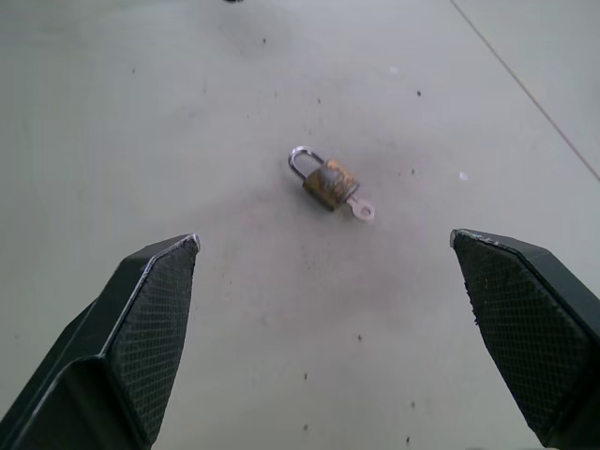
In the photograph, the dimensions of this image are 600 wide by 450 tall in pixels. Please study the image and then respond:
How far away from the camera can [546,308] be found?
0.211ft

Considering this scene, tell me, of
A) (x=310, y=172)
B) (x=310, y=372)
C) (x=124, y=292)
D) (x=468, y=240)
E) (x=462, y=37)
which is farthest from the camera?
(x=462, y=37)

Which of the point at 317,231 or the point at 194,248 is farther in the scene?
the point at 317,231

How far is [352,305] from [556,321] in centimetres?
12.7

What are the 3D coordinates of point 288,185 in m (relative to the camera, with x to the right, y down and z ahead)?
(-0.004, -0.023, 0.218)

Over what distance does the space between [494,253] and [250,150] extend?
0.170 metres

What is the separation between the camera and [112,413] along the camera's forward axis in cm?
6.0

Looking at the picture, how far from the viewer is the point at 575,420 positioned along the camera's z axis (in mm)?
61

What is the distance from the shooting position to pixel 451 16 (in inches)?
12.76

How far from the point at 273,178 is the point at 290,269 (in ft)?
0.188

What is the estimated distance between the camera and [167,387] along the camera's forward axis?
7.5cm

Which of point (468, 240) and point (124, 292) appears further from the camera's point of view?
point (468, 240)

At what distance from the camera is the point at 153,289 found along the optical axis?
0.234 feet

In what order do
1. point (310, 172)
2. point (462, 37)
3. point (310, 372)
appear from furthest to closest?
1. point (462, 37)
2. point (310, 172)
3. point (310, 372)

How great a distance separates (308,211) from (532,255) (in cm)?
14.7

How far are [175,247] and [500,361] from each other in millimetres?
77

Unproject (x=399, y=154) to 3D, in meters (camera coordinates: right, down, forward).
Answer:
(0.068, -0.046, 0.241)

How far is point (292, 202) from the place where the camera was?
0.699ft

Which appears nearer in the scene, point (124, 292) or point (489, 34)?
point (124, 292)

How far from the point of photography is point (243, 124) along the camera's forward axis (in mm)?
234

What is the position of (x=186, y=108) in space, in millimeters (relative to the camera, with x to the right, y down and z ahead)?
(-69, -74, 233)

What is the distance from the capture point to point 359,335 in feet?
0.570

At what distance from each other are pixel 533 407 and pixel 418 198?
167 millimetres
